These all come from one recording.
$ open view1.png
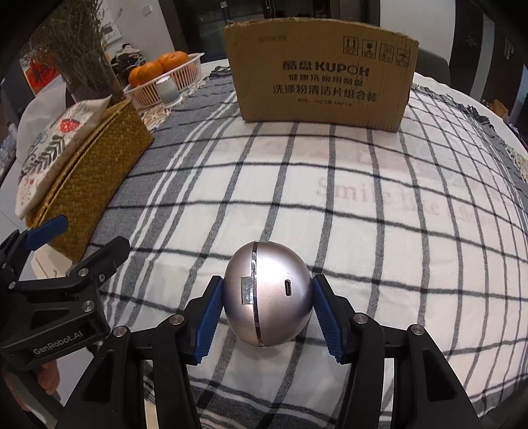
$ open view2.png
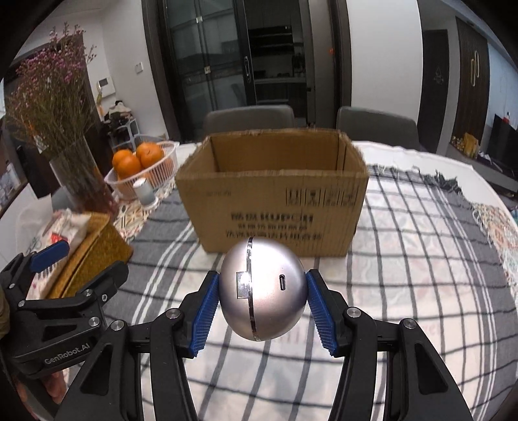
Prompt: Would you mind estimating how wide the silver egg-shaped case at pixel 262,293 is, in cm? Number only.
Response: 5.1

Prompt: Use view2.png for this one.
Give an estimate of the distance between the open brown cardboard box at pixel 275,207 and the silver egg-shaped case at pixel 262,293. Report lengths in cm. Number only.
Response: 14.5

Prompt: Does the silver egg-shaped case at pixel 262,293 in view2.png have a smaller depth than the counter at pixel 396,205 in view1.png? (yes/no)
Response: yes

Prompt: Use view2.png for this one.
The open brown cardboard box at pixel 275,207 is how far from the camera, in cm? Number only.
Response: 23.3

